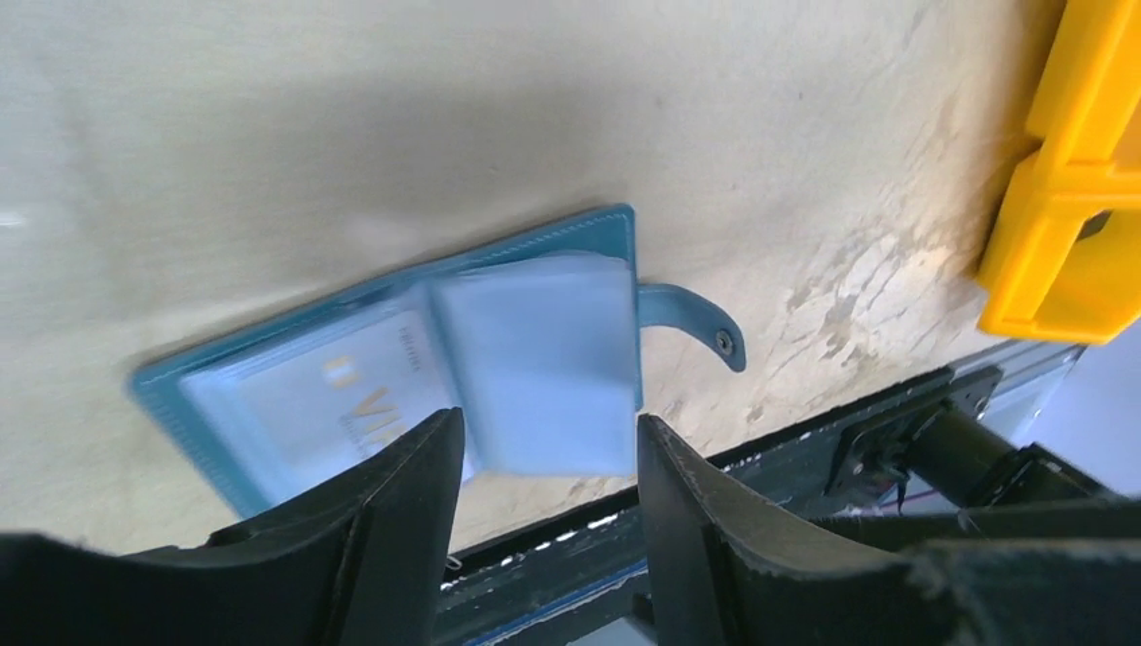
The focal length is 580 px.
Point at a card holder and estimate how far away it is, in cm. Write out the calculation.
Pixel: (493, 330)
Opposite edges: (201, 469), (718, 308)
Span in pixels = √((718 − 201)² + (469 − 308)²) = 541 px
Real span ≈ 18.3 cm
Distance = focal length × real span ÷ span in pixels = 580 × 18.3 ÷ 541 = 19.6 cm
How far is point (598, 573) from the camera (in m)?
0.343
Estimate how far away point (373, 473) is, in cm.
9.8
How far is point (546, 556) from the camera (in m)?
0.308
